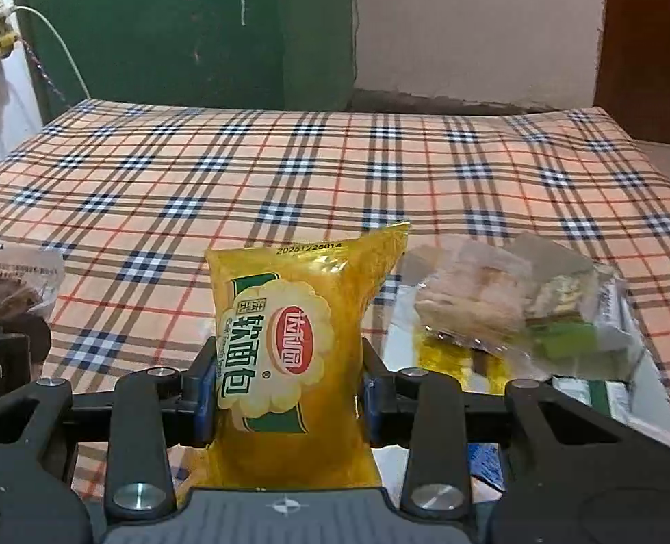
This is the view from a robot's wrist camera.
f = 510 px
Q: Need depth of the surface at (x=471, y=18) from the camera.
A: 1.44m
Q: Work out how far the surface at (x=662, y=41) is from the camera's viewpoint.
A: 1.34m
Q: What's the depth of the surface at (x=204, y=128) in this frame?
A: 0.64m
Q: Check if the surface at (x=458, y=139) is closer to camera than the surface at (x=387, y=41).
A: yep
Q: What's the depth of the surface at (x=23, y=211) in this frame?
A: 0.47m
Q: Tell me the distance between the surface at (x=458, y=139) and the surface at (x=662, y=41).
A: 1.37m
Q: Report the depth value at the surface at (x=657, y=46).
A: 1.36m
